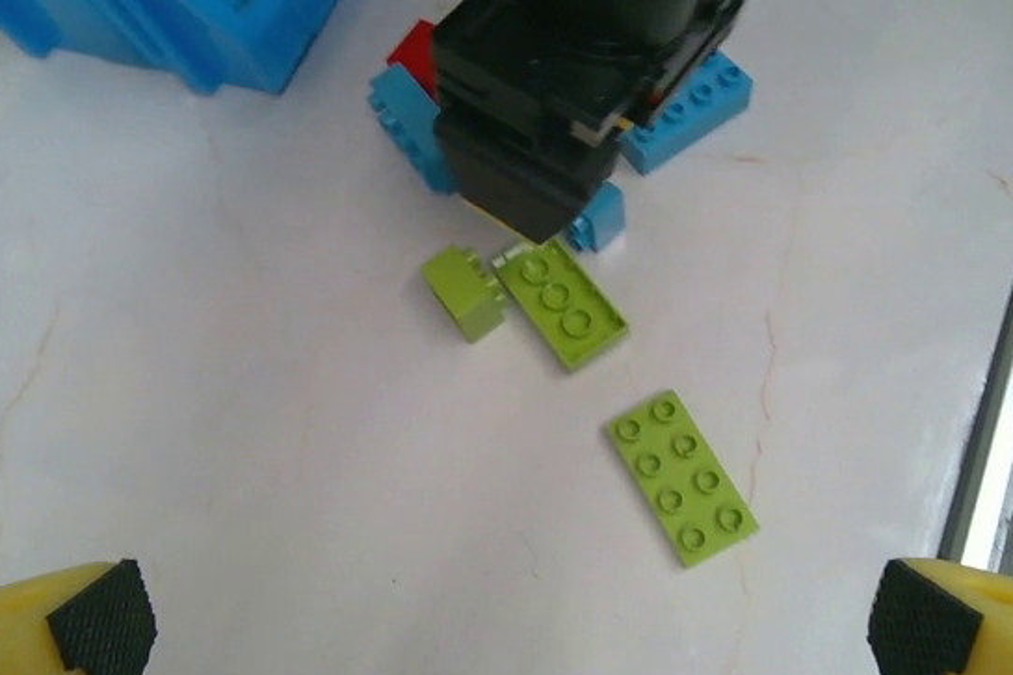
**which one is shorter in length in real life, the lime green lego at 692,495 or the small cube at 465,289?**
the small cube

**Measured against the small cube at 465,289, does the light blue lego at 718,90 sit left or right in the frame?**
right

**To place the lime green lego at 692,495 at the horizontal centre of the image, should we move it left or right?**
left

